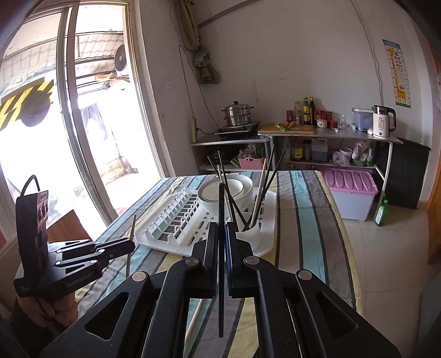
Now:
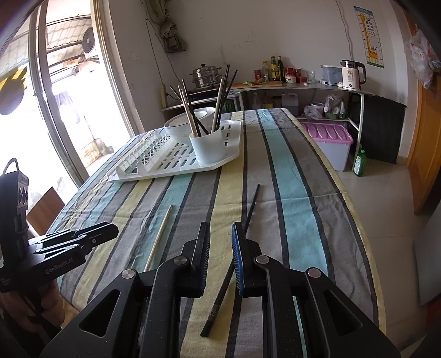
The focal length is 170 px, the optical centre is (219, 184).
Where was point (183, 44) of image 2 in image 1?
[216, 76]
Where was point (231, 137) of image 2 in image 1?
[266, 216]
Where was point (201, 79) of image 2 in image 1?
[233, 117]
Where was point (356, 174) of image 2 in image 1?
[377, 224]
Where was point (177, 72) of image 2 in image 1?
[209, 104]
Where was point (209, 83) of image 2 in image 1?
[240, 122]
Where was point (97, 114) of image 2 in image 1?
[125, 134]
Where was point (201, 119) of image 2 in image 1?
[237, 198]
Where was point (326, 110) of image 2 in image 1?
[354, 157]
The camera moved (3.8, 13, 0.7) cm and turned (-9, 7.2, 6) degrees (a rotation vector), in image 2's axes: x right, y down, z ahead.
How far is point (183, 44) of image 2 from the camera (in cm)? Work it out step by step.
Same point in image 1: (216, 76)
Lens distortion: too large to triangulate
Estimated depth ≈ 132.1 cm
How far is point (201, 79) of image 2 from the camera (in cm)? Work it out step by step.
Same point in image 1: (233, 117)
Lens distortion: too large to triangulate
Estimated depth ≈ 129.4 cm
